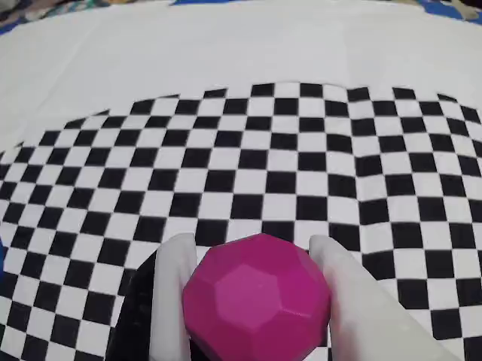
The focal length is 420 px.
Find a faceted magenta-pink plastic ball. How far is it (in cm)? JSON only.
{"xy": [257, 293], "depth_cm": 8.2}
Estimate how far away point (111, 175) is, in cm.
27.8
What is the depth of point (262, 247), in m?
0.092
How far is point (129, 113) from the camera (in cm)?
32.4
